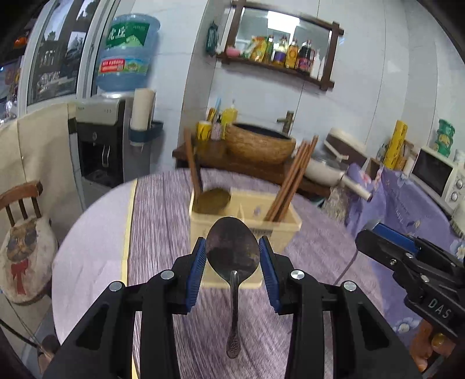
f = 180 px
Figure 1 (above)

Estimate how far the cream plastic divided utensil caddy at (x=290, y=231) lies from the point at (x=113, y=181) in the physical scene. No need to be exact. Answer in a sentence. Taking depth into account, the point at (x=113, y=181) and the cream plastic divided utensil caddy at (x=290, y=231) are 0.81 meters apart.
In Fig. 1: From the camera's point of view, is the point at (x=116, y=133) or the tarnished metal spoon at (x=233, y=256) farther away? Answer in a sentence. Comparing the point at (x=116, y=133) and the tarnished metal spoon at (x=233, y=256), the more distant object is the point at (x=116, y=133).
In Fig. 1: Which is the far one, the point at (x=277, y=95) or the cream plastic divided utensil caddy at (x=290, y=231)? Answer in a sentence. Measured from the camera, the farther of the point at (x=277, y=95) and the cream plastic divided utensil caddy at (x=290, y=231) is the point at (x=277, y=95).
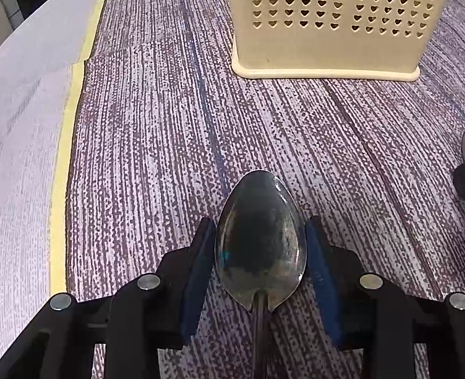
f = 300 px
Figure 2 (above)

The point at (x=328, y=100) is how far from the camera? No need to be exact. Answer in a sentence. The scene depth at the point at (x=328, y=100) is 0.17 meters.
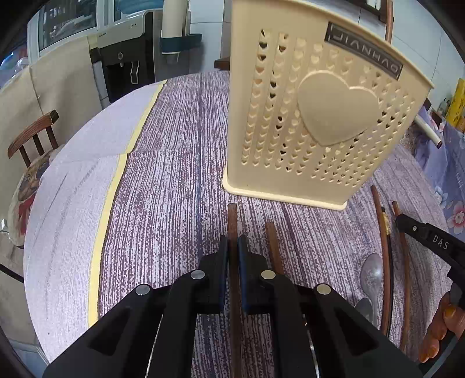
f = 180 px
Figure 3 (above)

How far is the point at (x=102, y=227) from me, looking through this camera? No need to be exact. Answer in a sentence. In this image, the depth of the point at (x=102, y=227) is roughly 0.13 meters.
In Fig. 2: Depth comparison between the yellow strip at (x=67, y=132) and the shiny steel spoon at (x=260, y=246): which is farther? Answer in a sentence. Looking at the yellow strip at (x=67, y=132) and the shiny steel spoon at (x=260, y=246), the one further back is the yellow strip.
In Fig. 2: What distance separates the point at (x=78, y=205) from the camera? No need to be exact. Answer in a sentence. Seen from the camera, the point at (x=78, y=205) lies at a depth of 0.14 meters.
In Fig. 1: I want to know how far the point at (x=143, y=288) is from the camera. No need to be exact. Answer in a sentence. Measured from the camera, the point at (x=143, y=288) is 0.07 meters away.
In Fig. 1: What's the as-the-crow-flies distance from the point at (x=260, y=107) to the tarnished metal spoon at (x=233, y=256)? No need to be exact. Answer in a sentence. Measured point to point, the point at (x=260, y=107) and the tarnished metal spoon at (x=233, y=256) are 1.14 meters apart.
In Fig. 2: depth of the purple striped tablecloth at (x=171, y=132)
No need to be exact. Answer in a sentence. The z-distance from the camera to the purple striped tablecloth at (x=171, y=132) is 0.16 meters.
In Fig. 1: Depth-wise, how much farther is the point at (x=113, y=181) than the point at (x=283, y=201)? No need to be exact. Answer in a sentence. The depth gap between the point at (x=283, y=201) and the farther point at (x=113, y=181) is 0.44 meters.
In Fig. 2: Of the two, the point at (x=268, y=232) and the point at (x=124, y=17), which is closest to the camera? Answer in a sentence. Between the point at (x=268, y=232) and the point at (x=124, y=17), the one that comes first in depth is the point at (x=268, y=232).
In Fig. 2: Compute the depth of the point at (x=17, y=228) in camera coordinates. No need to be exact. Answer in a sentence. The camera's distance to the point at (x=17, y=228) comes out to 0.14 meters.
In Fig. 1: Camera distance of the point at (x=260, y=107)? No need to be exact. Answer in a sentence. The distance from the camera to the point at (x=260, y=107) is 1.06 meters.
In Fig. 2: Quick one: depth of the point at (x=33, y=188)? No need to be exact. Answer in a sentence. The estimated depth of the point at (x=33, y=188) from the camera is 0.15 meters.
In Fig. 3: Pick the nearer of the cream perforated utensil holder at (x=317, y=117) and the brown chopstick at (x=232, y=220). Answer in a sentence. The cream perforated utensil holder at (x=317, y=117) and the brown chopstick at (x=232, y=220) differ in depth, and the closer of them is the cream perforated utensil holder.
